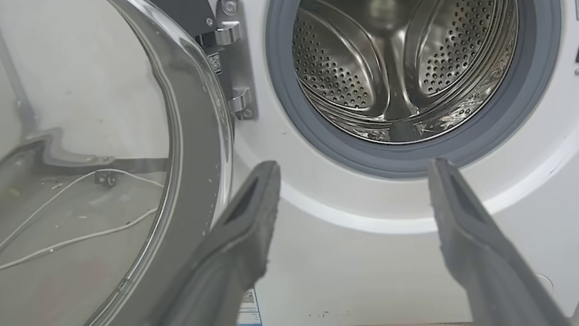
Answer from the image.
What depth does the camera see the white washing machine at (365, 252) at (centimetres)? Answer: About 54.3 centimetres from the camera.
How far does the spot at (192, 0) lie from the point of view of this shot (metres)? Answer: It's about 0.351 metres away.
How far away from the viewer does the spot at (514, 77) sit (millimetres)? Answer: Looks like 422 millimetres.
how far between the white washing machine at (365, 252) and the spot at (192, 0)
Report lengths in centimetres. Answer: Roughly 38.9 centimetres.
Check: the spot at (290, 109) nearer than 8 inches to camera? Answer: No.
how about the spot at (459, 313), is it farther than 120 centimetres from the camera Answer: No.
